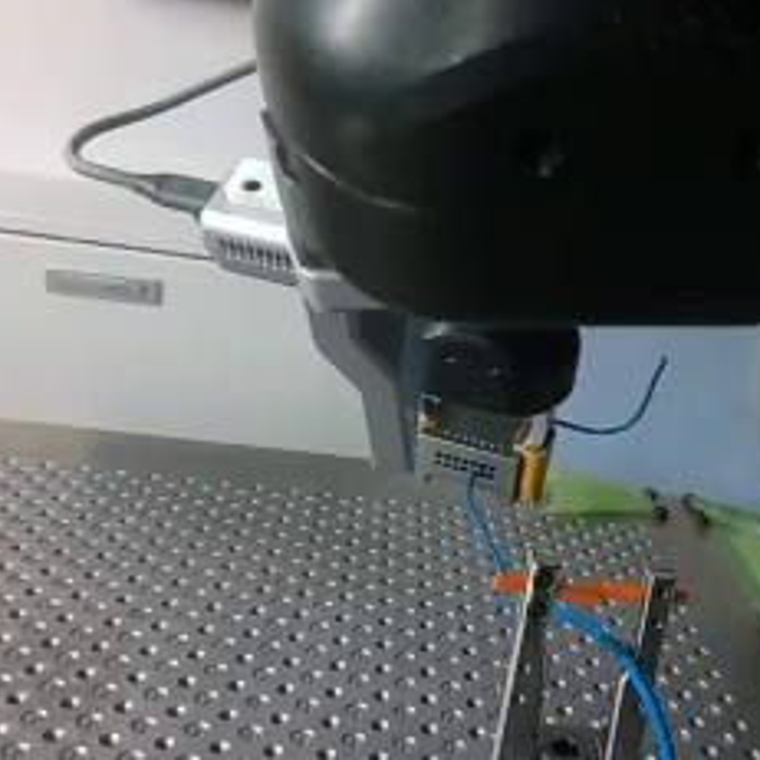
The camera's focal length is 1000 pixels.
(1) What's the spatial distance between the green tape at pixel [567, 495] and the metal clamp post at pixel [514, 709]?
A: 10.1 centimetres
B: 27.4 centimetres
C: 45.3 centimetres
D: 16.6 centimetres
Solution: C
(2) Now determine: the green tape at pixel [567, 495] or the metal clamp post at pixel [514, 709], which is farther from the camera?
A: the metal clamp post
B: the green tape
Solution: B
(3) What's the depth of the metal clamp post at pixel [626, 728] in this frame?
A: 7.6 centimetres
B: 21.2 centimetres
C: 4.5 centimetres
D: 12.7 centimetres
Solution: B
